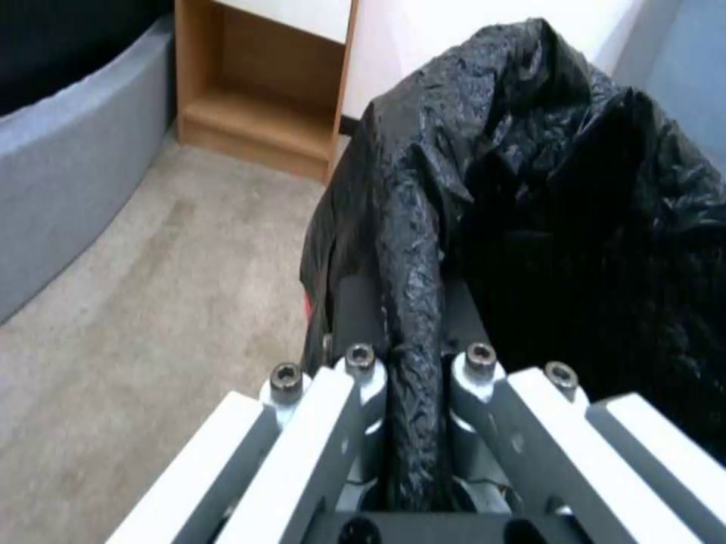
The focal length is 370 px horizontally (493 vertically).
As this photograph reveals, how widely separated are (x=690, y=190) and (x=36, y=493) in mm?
583

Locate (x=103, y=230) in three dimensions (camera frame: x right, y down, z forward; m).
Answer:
(-0.469, -0.054, 0.662)

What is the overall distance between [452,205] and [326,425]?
7.1 cm

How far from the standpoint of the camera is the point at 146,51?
780 mm

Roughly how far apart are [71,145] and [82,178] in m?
0.047

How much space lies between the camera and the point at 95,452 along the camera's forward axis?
1.406 ft

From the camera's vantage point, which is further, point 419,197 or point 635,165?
point 635,165

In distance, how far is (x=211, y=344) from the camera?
22.36 inches

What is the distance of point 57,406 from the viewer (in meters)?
0.451

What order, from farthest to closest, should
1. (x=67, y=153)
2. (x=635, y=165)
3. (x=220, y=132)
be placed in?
1. (x=220, y=132)
2. (x=67, y=153)
3. (x=635, y=165)

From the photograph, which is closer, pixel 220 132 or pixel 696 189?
pixel 696 189

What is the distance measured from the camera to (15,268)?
50.1cm

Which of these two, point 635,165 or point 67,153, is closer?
point 635,165

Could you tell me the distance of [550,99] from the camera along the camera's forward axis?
0.164m

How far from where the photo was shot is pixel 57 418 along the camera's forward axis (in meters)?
0.442

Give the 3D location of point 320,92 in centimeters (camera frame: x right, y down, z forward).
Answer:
(-13.7, -42.1, 117.0)

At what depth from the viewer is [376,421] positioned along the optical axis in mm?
93

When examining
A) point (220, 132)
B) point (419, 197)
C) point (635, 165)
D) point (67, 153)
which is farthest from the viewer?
point (220, 132)

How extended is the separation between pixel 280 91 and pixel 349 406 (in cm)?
120.0

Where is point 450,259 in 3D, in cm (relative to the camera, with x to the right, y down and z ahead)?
(2.9, -0.3, 12.5)

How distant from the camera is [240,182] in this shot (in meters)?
0.891

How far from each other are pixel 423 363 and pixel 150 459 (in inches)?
18.29

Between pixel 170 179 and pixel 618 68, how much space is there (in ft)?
4.259
